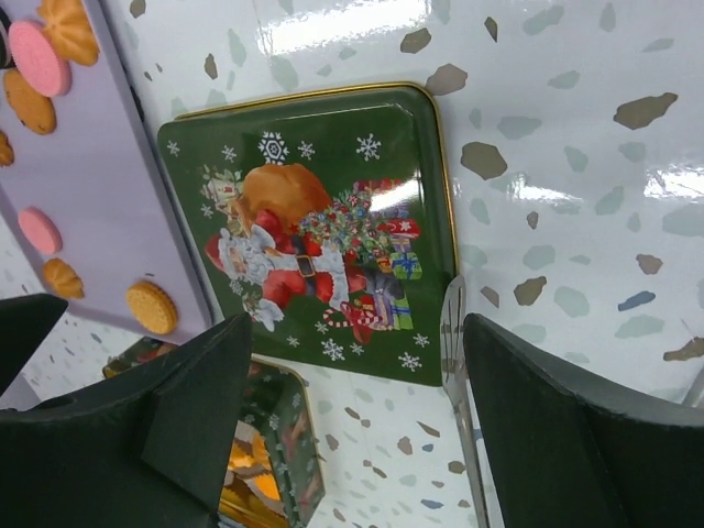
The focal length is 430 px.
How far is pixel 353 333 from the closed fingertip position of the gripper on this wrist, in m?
0.11

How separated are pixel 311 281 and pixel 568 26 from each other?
17.1 centimetres

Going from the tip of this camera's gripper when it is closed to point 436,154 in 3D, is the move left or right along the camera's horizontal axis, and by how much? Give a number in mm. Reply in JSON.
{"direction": "right", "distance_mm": 35}

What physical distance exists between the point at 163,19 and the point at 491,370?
24.1 cm

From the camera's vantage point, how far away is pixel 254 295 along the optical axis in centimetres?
28.3

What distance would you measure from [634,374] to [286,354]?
0.21 m

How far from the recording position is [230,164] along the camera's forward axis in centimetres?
23.6

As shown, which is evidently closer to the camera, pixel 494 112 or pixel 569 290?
pixel 494 112

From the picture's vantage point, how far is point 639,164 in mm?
168

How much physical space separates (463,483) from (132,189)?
321 millimetres

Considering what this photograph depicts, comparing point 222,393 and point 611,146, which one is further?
point 611,146

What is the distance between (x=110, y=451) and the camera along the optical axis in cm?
6.5

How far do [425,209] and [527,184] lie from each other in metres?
0.05

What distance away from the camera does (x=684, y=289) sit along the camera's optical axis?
184 mm

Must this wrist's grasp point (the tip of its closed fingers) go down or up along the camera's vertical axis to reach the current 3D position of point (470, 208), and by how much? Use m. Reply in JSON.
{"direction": "up", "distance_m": 0.048}

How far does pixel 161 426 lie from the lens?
0.265ft

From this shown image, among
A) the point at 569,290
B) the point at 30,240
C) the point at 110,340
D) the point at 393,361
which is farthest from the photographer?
the point at 110,340

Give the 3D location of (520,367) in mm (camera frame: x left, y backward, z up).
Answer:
(-35, -96, -22)

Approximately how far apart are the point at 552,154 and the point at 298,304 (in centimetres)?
16.3

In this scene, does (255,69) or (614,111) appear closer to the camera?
(614,111)

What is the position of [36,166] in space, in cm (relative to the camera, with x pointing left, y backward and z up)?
(26.1, -34.4, 8.4)

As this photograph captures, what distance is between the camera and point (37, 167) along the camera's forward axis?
1.125 ft

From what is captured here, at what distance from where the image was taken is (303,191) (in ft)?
0.73

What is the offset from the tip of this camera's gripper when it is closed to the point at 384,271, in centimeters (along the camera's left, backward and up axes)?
(-1.4, -7.7, 1.8)

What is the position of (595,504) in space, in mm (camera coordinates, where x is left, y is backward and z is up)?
(-37, -68, -37)

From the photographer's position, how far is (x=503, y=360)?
10.7 cm

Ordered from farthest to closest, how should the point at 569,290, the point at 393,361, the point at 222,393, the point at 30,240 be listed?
1. the point at 30,240
2. the point at 393,361
3. the point at 569,290
4. the point at 222,393
